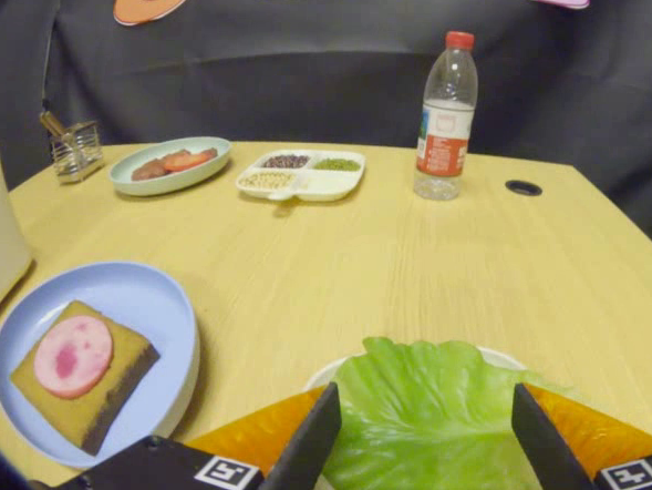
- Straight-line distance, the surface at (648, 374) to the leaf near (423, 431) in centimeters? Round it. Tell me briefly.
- roughly 19 centimetres
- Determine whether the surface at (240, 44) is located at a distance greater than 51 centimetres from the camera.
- Yes.
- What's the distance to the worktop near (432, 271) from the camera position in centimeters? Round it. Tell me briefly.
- Estimated at 31 centimetres.
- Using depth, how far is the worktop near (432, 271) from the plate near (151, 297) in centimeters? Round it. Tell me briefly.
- Estimated: 25 centimetres.
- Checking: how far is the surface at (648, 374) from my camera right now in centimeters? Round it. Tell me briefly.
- It's 16 centimetres away.
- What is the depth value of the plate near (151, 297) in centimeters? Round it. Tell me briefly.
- The plate near (151, 297) sits about 27 centimetres away.
